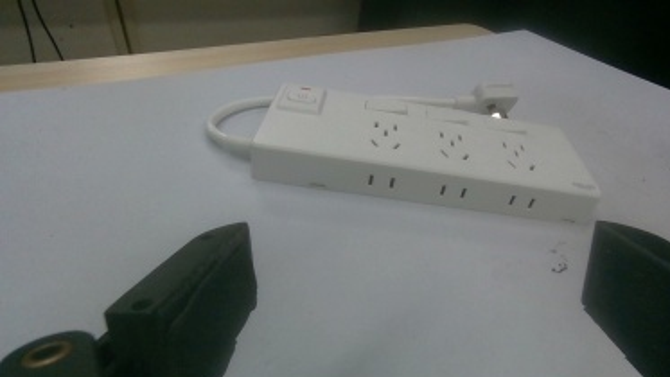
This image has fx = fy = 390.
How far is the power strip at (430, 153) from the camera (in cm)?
24.6
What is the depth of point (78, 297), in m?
0.156
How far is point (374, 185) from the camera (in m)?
0.234
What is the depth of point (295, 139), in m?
0.229
